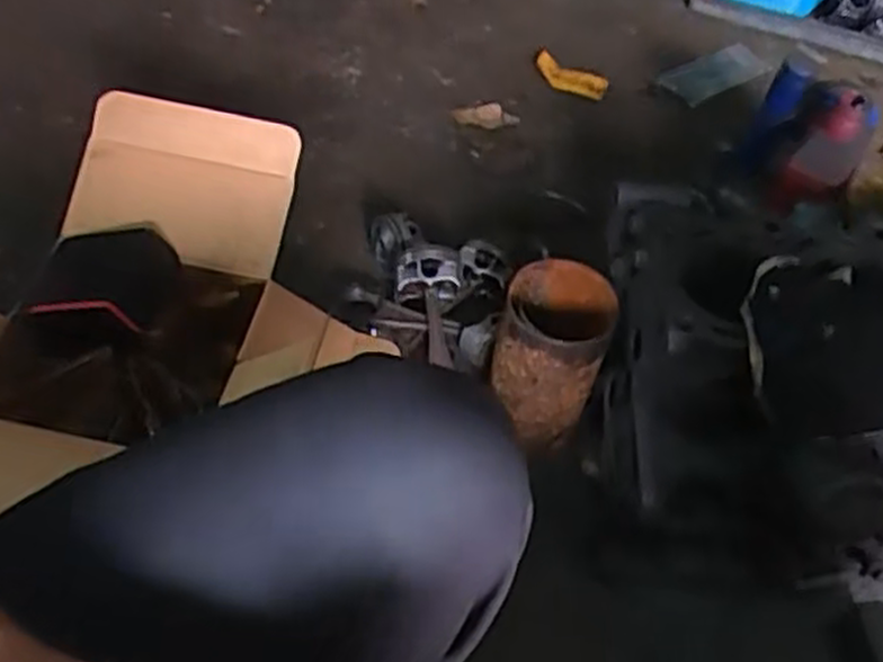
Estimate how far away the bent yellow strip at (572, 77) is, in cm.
128.9
